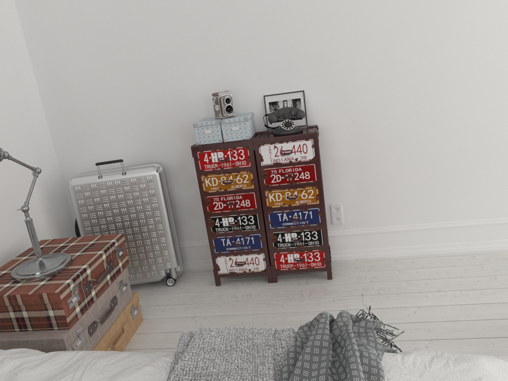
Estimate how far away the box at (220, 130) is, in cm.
270.3
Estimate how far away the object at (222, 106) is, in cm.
266.4
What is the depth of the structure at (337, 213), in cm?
291.9
